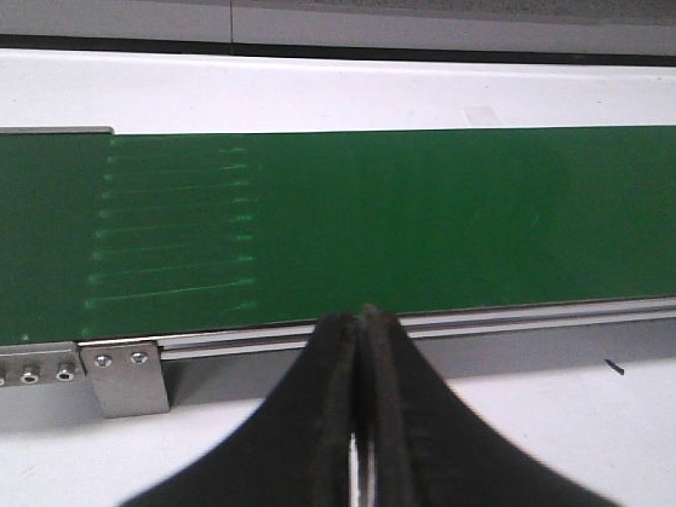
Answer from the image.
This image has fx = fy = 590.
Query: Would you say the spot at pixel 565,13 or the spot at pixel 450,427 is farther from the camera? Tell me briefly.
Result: It would be the spot at pixel 565,13.
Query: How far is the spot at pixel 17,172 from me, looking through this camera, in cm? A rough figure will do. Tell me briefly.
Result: 35 cm.
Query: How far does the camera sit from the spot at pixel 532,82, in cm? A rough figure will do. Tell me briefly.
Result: The depth is 59 cm.
